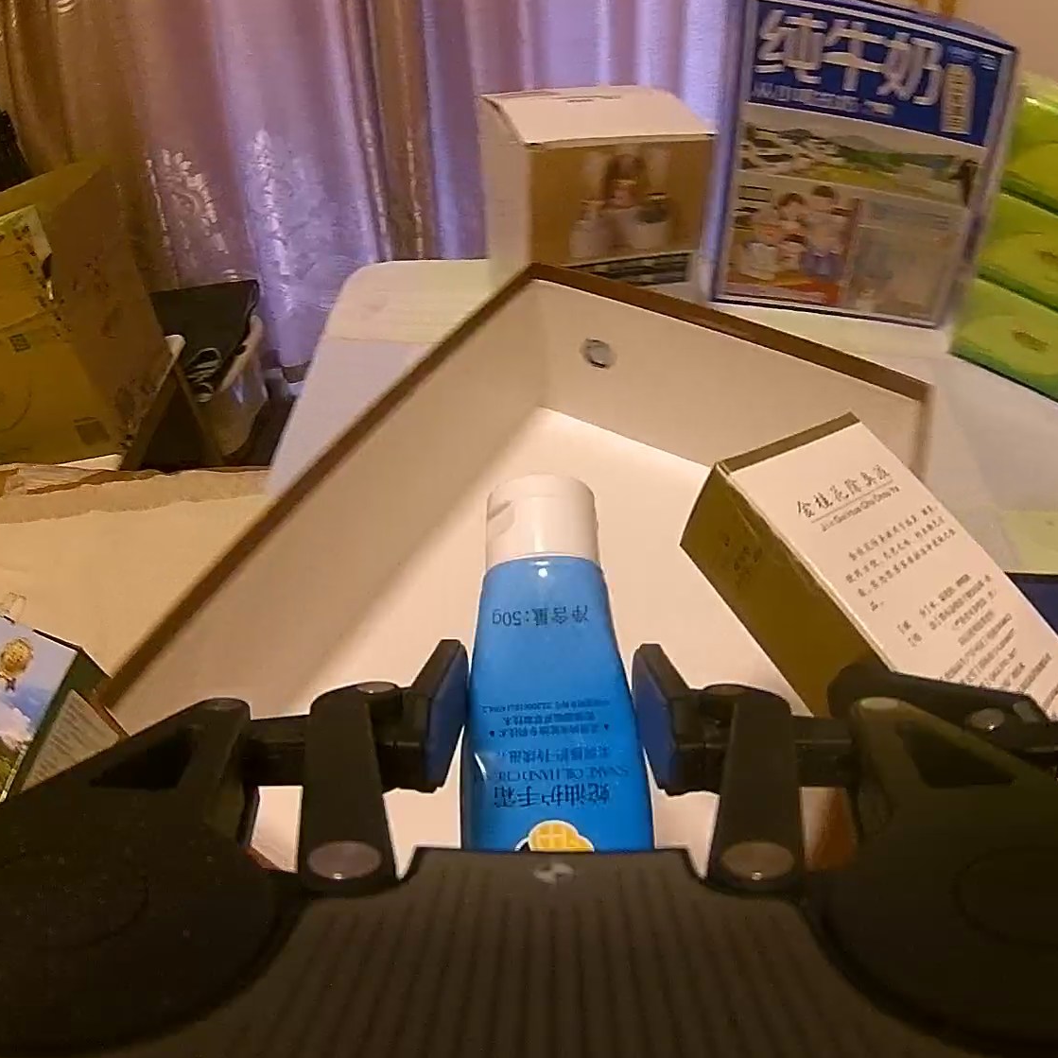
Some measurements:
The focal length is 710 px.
<question>Do you know how wide the white cap is? Measure in centimeters. Number only.</question>
<answer>2.6</answer>
<question>Depth of the white cap from the viewer? Measure in centimeters. Number only.</question>
<answer>16.4</answer>
